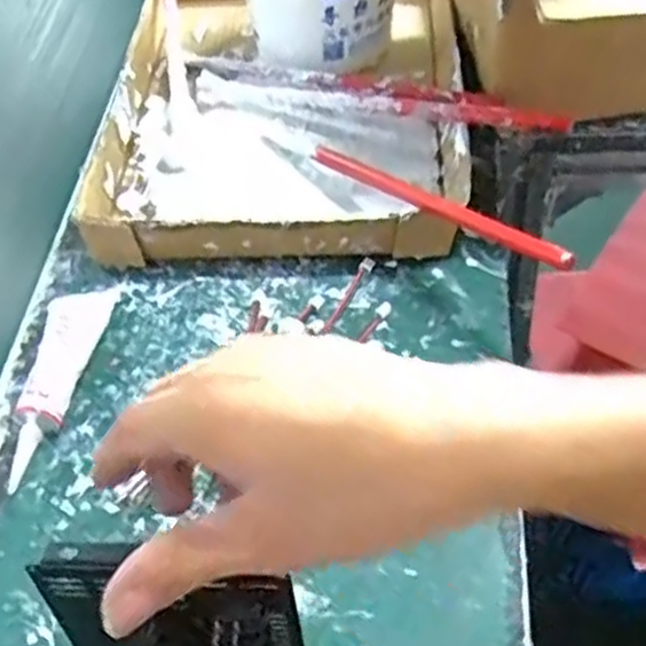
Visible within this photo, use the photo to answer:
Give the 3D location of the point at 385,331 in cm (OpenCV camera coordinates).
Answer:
(3.5, 0.5, 45.9)

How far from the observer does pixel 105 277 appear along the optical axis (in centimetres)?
50.7

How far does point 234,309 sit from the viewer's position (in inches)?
18.84

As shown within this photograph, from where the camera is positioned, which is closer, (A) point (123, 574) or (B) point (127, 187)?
(A) point (123, 574)

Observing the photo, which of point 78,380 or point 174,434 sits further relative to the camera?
point 78,380

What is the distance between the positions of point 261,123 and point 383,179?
0.432 feet

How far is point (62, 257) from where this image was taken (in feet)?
1.727

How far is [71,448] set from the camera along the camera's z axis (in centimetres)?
42.9

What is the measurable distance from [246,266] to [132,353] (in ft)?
0.290

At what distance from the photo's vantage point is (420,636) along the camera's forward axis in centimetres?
35.0

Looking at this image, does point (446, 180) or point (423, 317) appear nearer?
point (423, 317)

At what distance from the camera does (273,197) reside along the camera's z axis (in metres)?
0.534

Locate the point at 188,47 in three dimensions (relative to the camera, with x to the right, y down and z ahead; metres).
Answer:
(-0.107, -0.219, 0.657)

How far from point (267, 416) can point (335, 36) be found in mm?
428

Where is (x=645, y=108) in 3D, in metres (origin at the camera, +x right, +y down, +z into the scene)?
(0.211, -0.140, 0.541)

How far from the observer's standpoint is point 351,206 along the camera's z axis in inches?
20.44

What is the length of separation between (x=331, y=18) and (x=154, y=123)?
0.482ft

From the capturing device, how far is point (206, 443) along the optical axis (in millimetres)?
242

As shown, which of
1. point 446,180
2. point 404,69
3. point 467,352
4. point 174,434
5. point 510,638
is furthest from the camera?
point 404,69

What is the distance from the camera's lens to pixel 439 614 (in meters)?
0.356

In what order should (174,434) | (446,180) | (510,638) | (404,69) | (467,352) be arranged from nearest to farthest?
(174,434) < (510,638) < (467,352) < (446,180) < (404,69)

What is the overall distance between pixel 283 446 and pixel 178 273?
289mm

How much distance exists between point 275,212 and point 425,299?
0.391 feet
